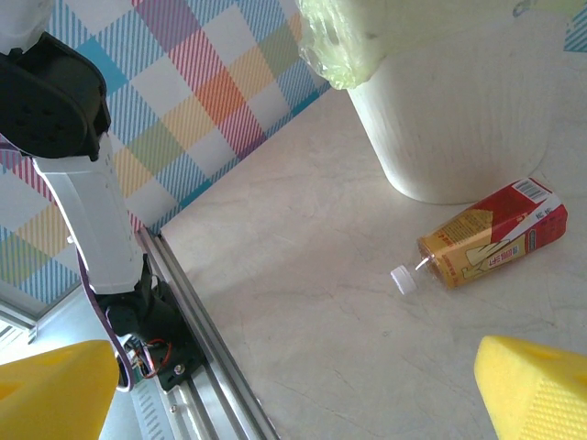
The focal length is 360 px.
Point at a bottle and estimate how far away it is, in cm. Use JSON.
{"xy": [520, 219], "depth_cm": 35.7}
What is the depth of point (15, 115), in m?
0.28
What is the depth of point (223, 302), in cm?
54.9
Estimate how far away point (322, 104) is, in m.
0.81
